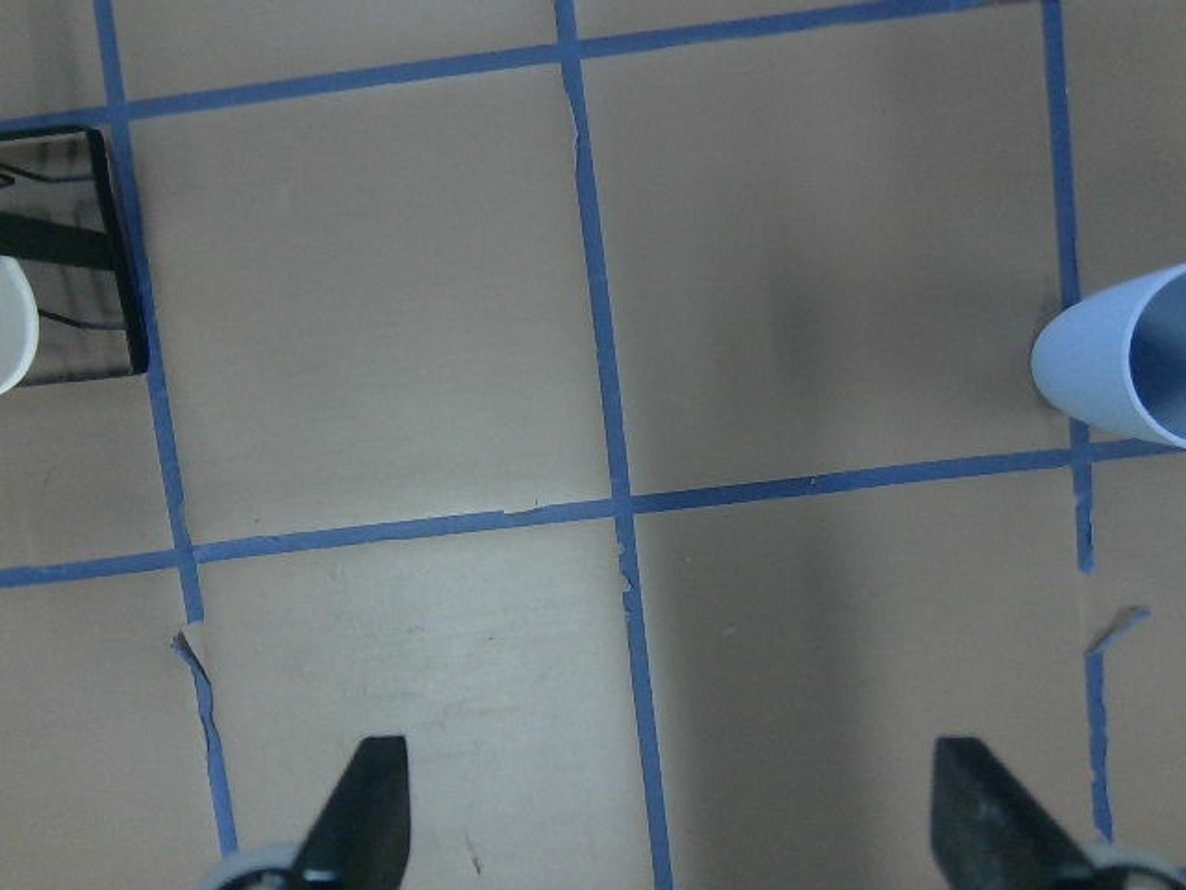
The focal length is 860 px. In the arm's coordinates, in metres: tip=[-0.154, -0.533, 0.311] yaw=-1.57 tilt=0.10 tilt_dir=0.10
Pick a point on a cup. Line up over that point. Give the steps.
Cup: pixel (1109, 360)
Spot straight below the gripper: (632, 546)
Error right in the image ≈ 0.196 m
Error up in the image ≈ 0.086 m
Image right, in the arm's axes = (cos(yaw), sin(yaw)) = (cos(-1.57), sin(-1.57)) = (0.001, -1.000)
Image up, in the arm's axes = (-sin(yaw), cos(yaw)) = (1.000, 0.001)
Move = error right × image right + error up × image up = 0.196 × (0.001, -1.000) + 0.086 × (1.000, 0.001) = (0.086, -0.196) m
Target = tip + move = (-0.154, -0.533) + (0.086, -0.196) = (-0.068, -0.729) m
Distance to move = √(0.086² + (-0.196)²) = 0.214 m
Lined up to begin with (within 0.02 m)? 0.214 ≥ 0.02, so no
